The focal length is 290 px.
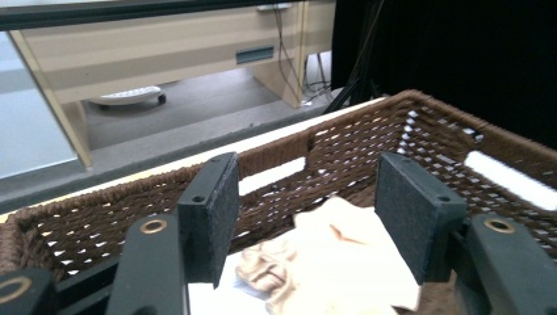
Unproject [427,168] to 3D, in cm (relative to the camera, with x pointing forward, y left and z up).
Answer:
(34.1, -17.8, -1.3)

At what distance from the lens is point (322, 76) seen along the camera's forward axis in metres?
1.91

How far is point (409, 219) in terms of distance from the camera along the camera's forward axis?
8.2 cm

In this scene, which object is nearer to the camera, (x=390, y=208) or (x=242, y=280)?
(x=390, y=208)

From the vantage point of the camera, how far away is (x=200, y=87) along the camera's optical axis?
6.697 feet

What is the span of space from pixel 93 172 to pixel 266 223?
1.34m

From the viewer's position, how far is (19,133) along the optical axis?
1154 mm

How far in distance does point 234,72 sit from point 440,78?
4.852ft

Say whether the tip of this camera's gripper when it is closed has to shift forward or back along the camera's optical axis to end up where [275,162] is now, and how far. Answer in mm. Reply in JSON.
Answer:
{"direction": "forward", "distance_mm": 155}

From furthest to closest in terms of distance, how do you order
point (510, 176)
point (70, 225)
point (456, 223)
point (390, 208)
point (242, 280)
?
1. point (510, 176)
2. point (242, 280)
3. point (70, 225)
4. point (390, 208)
5. point (456, 223)

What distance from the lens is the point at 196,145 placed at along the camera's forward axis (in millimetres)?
1504

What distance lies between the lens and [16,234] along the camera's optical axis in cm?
16.8

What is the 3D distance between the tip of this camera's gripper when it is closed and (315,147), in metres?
0.18

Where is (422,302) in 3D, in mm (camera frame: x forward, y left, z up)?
(254, -129, -130)

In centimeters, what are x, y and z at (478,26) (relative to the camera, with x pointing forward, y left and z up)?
(111.3, -78.7, 51.6)

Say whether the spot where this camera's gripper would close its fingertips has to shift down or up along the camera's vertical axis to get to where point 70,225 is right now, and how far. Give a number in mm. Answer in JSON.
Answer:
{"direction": "down", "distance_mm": 40}

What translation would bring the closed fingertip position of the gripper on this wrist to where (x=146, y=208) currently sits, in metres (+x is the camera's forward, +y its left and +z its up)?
(0.109, 0.113, -0.032)

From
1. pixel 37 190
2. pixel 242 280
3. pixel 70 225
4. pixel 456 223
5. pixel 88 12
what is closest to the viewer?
pixel 456 223

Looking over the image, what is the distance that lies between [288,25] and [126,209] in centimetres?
149.0

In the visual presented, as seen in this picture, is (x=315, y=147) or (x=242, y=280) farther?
(x=315, y=147)

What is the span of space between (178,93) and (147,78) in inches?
26.08

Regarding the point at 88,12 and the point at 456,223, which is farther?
the point at 88,12

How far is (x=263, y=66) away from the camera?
78.03 inches

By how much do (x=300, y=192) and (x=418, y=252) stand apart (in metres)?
0.23

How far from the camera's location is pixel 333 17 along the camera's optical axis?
1.60 meters

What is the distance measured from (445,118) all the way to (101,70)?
4.371 ft

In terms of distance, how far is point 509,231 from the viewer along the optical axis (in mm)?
62
